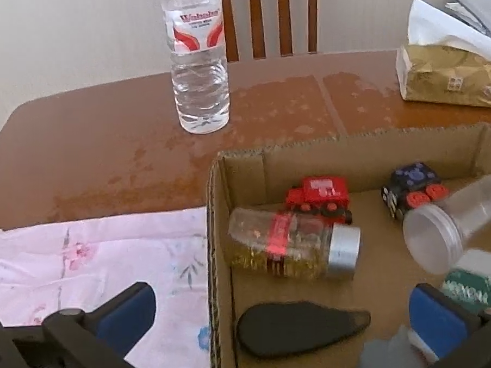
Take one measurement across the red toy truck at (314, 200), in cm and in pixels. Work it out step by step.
True size ≈ 5.0 cm
Endpoints: (285, 200), (349, 200)
Size in pixels = 349 − 285 = 64 px
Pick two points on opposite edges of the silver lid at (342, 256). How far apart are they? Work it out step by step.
True size ≈ 3.5 cm
Endpoints: (340, 277), (347, 226)
Size in pixels = √((347 − 340)² + (277 − 226)²) = 51 px
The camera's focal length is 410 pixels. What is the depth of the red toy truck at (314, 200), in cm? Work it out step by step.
Distance from the camera = focal length × true size ÷ size in pixels = 410 × 5.0 ÷ 64 = 32.0 cm
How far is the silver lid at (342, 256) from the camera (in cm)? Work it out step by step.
Distance from the camera = focal length × true size ÷ size in pixels = 410 × 3.5 ÷ 51 = 28.1 cm
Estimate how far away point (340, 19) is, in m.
1.205
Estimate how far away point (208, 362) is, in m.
0.260
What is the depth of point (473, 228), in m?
0.265
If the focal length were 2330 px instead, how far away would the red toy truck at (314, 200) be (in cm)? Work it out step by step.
Distance from the camera = focal length × true size ÷ size in pixels = 2330 × 5.0 ÷ 64 = 182.0 cm
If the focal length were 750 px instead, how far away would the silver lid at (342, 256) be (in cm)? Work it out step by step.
Distance from the camera = focal length × true size ÷ size in pixels = 750 × 3.5 ÷ 51 = 51.5 cm
